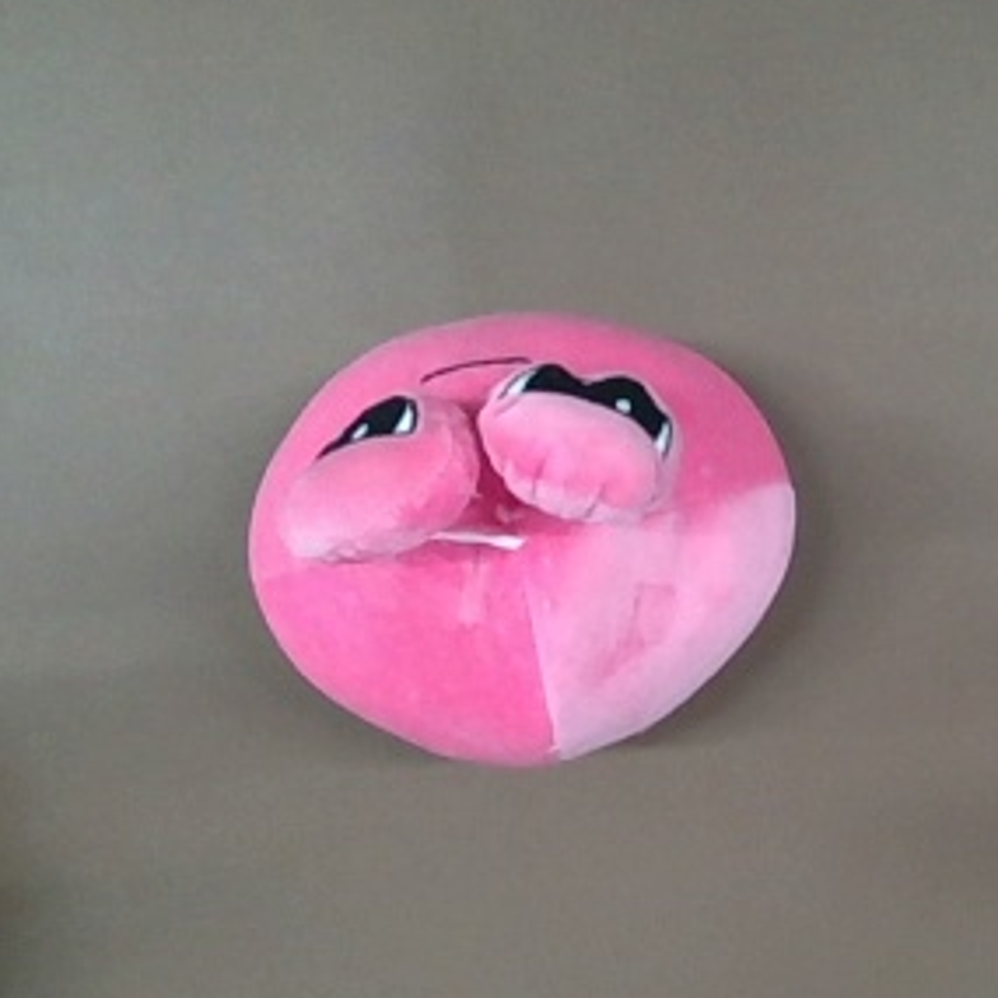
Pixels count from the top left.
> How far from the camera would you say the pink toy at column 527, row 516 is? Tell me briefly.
The pink toy at column 527, row 516 sits about 40.1 cm away.
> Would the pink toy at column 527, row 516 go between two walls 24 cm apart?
yes
